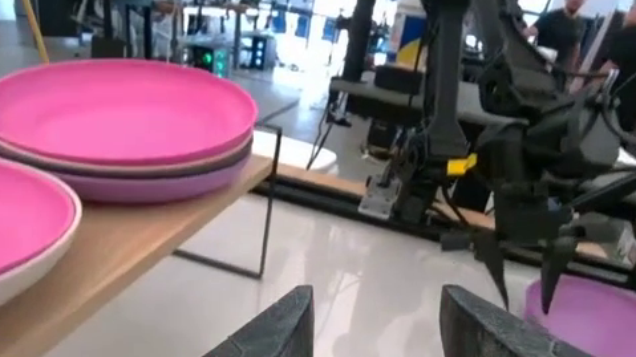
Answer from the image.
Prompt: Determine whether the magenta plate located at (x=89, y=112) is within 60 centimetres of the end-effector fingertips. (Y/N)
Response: Y

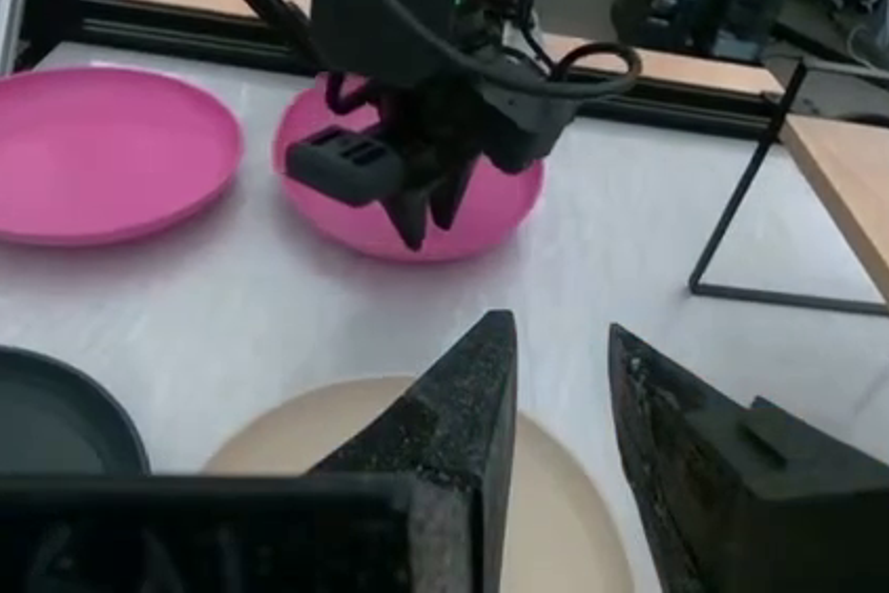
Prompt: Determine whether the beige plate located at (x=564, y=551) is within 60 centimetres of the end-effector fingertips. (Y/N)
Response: Y

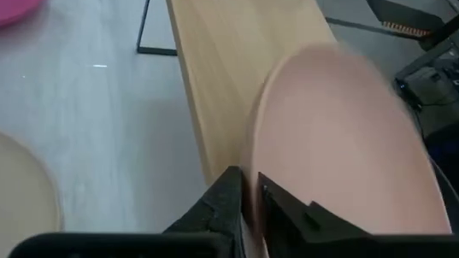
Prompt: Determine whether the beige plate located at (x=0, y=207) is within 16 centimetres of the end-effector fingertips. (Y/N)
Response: N

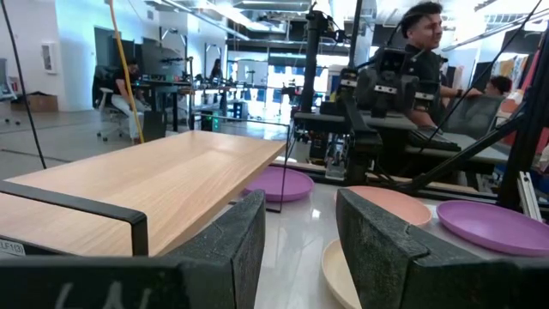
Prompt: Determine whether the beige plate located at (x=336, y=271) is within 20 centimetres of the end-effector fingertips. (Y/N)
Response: N

